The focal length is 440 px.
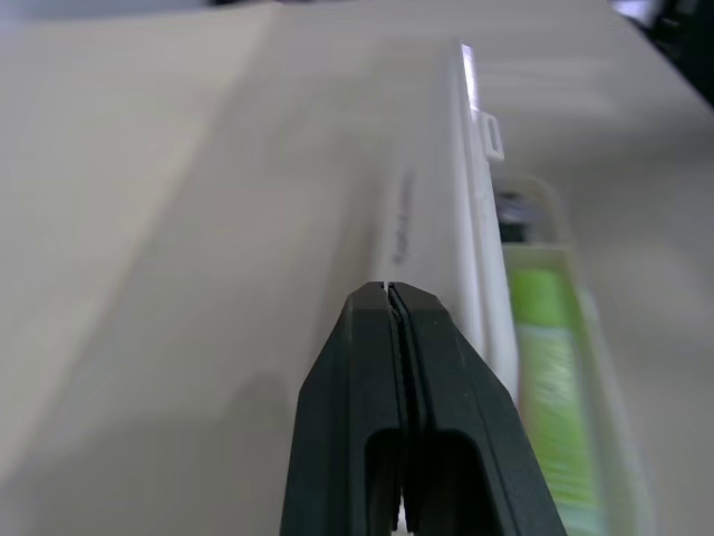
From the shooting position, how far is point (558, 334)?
0.616 feet

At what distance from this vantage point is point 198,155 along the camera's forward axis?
359 mm

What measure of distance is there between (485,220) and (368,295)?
2.06 inches

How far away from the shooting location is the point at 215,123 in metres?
0.391

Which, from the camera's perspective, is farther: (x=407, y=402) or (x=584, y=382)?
(x=584, y=382)

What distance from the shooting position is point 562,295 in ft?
0.666

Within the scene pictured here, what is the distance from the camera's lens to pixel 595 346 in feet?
0.651

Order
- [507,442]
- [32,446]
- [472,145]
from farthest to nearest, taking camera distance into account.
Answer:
[32,446], [472,145], [507,442]

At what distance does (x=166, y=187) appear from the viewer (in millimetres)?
334

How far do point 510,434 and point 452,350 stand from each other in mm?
15

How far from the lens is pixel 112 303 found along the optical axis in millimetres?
254

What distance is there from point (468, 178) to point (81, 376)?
0.691 ft

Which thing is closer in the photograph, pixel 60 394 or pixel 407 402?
pixel 407 402

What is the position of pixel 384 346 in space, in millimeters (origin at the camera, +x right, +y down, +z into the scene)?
(4, 12, 69)

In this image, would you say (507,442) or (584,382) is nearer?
(507,442)

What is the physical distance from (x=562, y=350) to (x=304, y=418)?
0.509ft

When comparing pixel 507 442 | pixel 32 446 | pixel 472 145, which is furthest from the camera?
pixel 32 446

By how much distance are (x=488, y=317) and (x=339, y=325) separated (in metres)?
0.040

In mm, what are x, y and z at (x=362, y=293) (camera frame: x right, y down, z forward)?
(1, 5, 85)

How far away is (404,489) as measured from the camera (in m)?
0.066

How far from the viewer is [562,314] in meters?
0.195

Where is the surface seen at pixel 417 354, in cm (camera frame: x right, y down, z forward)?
(0.9, 1.3, 6.8)

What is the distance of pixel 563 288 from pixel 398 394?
171 millimetres
